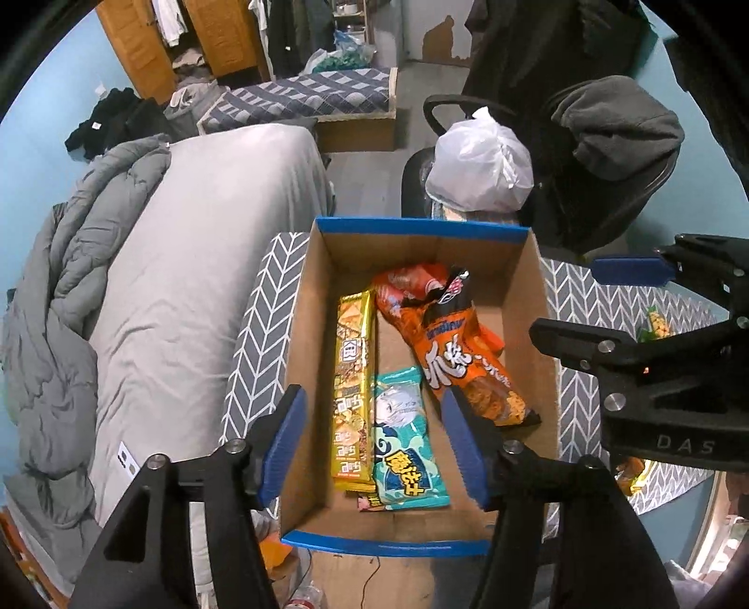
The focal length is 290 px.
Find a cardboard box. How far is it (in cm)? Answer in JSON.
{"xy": [349, 250], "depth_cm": 31.5}
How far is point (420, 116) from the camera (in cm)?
155.3
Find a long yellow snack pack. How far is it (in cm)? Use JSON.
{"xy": [352, 455], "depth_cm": 25.0}
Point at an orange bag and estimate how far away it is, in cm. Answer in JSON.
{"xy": [469, 350], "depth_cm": 24.3}
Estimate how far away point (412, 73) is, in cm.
183.4
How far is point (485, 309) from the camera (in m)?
0.338
